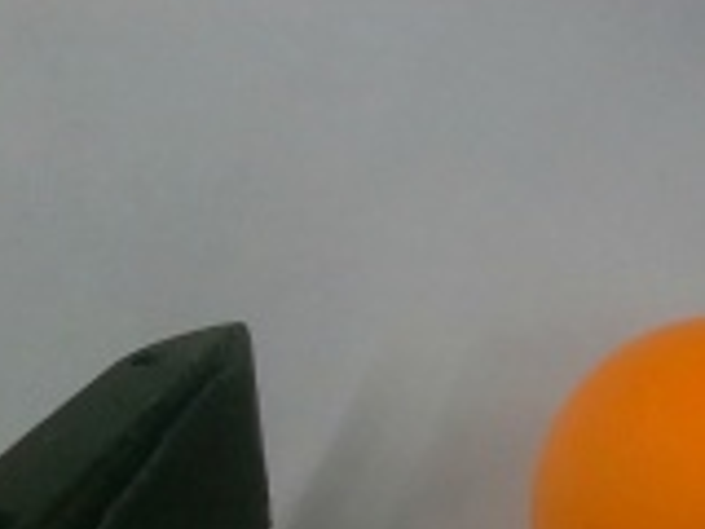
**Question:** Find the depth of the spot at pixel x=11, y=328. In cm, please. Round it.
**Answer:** Looks like 14 cm.

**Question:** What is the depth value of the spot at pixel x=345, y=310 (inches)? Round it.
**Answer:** Approximately 5 in.

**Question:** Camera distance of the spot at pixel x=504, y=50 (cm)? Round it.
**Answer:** Looks like 17 cm.

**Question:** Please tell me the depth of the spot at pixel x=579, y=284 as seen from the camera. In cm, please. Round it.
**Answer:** Its depth is about 14 cm.

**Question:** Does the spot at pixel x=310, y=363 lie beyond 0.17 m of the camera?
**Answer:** no

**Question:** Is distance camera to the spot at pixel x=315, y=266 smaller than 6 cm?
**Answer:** no

